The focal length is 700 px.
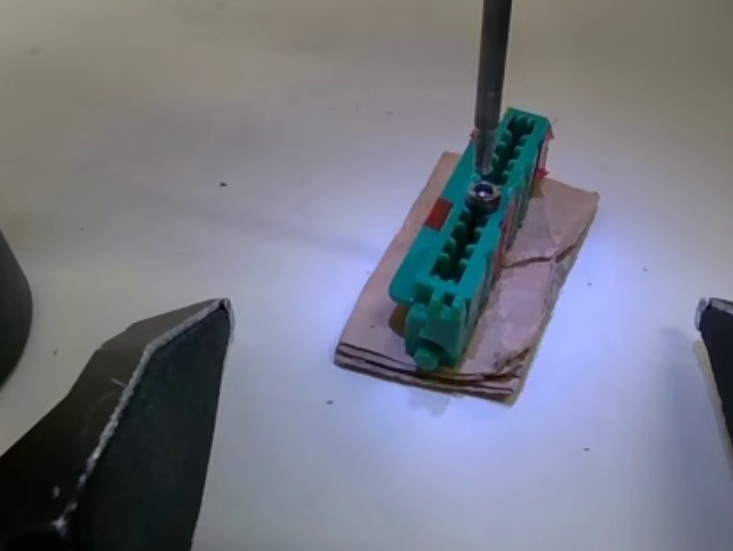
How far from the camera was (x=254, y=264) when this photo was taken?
116 mm

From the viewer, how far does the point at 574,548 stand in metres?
0.085

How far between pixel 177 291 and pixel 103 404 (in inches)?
1.80

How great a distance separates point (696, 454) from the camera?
92 mm

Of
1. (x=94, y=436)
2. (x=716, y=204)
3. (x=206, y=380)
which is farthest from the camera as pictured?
(x=716, y=204)

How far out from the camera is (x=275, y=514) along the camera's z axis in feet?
0.291

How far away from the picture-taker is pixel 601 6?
0.176 metres

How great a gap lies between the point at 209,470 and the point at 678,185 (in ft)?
0.315

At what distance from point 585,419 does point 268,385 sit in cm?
4.5

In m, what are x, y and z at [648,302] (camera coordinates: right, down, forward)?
(0.046, 0.004, 0.111)

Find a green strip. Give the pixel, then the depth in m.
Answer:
(466,238), 0.104 m

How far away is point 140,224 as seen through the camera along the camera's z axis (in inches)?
4.79

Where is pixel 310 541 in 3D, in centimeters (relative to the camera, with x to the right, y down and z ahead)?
(-0.7, 3.3, 8.6)

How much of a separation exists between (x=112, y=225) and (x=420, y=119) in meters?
0.062

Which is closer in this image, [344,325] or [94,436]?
[94,436]

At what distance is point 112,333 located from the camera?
4.21 inches

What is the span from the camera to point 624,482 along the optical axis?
9.1 cm

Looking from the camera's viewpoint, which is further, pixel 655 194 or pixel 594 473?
pixel 655 194
